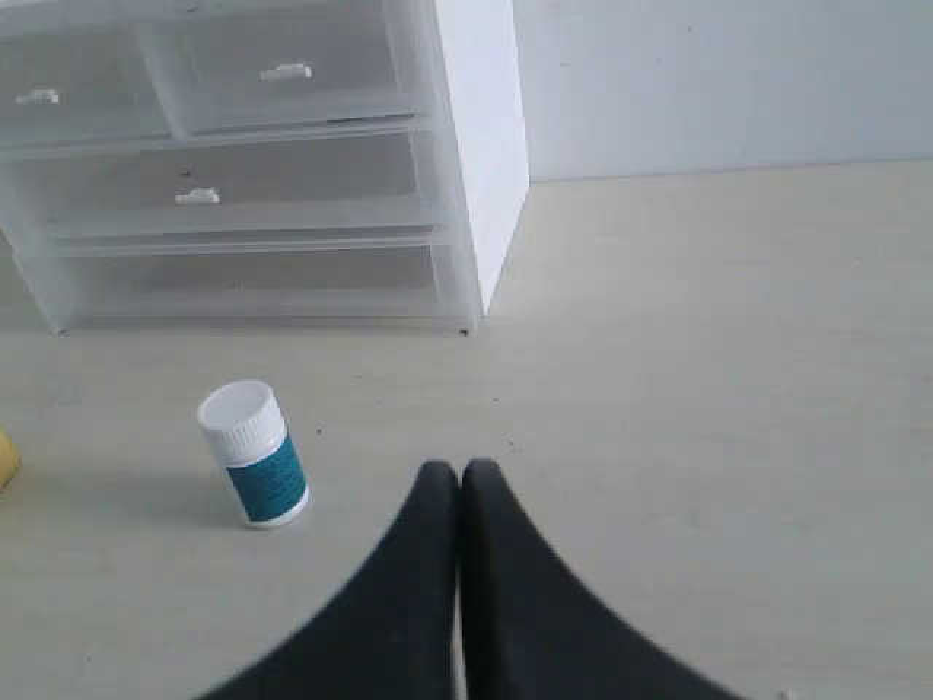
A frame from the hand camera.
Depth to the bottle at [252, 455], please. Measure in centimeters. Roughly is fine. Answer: Roughly 34 centimeters.
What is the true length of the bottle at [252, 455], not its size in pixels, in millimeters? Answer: Roughly 77 millimeters.
